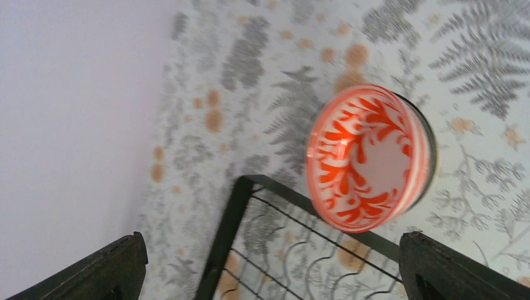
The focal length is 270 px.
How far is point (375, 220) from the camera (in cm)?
19.2
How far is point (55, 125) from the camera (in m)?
0.418
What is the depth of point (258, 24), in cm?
43.9
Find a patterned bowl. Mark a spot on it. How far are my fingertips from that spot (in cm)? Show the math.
Where the fingertips would meet: pixel (271, 247), depth ≈ 9.5 cm
Patterned bowl: pixel (370, 162), depth ≈ 25.0 cm
Forward = object depth - fingertip depth = 25.0 - 9.5 = 15.5 cm
Right of the fingertips ≈ 9.5 cm
Down from the fingertips ≈ -2.2 cm
Distance = sqrt(forward^2 + right^2 + down^2) = sqrt(15.5^2 + 9.5^2 + (-2.2)^2) = 18.3 cm
